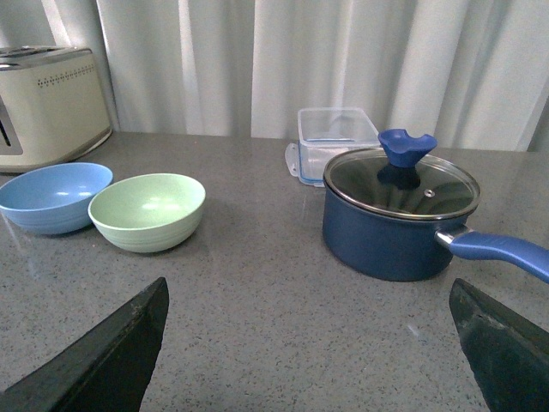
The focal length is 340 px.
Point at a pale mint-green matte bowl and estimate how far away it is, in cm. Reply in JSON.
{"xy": [146, 214], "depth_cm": 46.5}
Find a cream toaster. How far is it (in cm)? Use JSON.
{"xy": [54, 116], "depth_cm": 57.9}
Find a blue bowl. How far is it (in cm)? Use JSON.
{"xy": [46, 201], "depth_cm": 47.9}
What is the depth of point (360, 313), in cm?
33.3
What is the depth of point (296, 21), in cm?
64.3
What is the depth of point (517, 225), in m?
0.472
